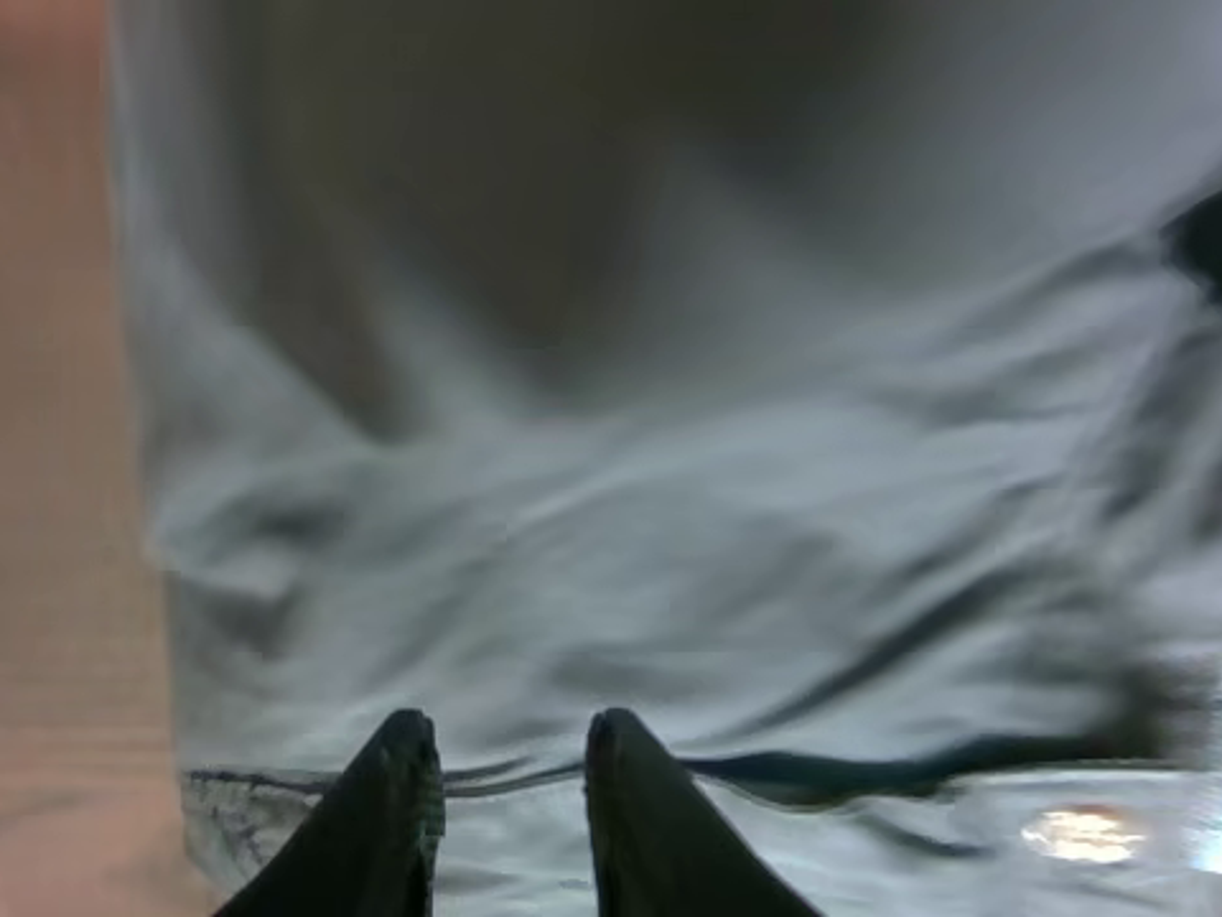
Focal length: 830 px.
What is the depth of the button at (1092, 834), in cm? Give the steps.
Physical span ≈ 4.0 cm
Endpoints: (1022, 834), (1146, 834)
Span in pixels = 1146 - 1022 = 124 px
Distance = focal length · physical span / span in pixels = 830 · 4.0 / 124 = 26.8 cm
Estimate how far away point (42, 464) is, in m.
0.193
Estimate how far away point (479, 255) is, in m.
0.169
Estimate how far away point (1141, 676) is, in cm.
23.8
